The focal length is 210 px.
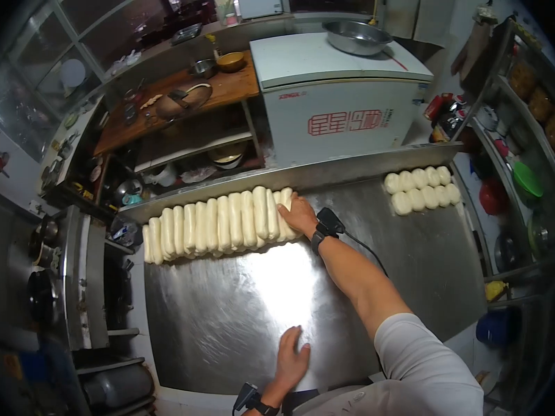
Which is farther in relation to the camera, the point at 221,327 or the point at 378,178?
the point at 378,178

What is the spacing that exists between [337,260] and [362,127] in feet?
4.049

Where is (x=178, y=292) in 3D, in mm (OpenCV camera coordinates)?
(-311, 267, 584)

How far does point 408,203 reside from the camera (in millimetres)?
589

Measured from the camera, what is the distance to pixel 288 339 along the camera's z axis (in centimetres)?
40.4

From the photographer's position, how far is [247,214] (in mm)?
562

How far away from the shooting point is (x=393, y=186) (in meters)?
0.613

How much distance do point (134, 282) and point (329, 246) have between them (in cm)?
169.1

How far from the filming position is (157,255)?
552 millimetres

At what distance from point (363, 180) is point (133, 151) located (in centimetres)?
178.7

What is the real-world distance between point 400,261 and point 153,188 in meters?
1.852

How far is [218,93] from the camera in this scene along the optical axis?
1.034 metres

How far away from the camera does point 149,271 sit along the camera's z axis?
0.605m

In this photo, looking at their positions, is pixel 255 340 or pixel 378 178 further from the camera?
pixel 378 178

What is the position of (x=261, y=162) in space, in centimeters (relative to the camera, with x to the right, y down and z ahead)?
(-12.4, -34.8, 159.5)

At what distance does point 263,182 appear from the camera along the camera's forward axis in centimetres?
58.1

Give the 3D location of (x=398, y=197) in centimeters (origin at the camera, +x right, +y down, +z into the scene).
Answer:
(38.7, -3.6, 60.4)

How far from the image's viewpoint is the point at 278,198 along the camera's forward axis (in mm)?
606

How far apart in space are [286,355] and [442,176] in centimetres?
77.8

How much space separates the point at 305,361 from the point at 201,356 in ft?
1.147
